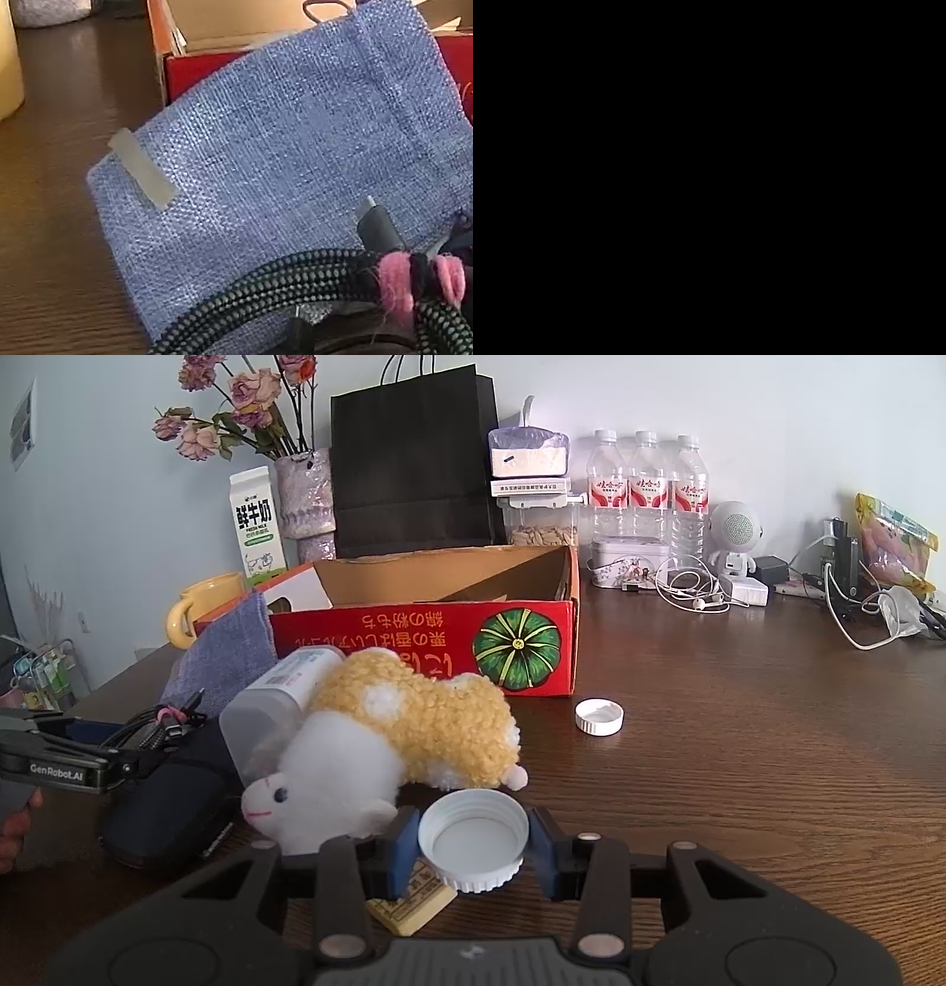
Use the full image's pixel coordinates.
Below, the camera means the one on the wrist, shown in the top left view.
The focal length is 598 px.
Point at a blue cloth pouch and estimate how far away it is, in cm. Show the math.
Position in the image: (281, 159)
Endpoints: (115, 262), (458, 92)
Apparent span = √((458 - 115)² + (262 - 92)²) = 383 px
Real span ≈ 14.0 cm
Depth = focal length × real span / apparent span = 598 × 14.0 / 383 = 21.9 cm
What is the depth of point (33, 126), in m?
0.333
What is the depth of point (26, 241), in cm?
23.7
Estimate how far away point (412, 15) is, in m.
0.213
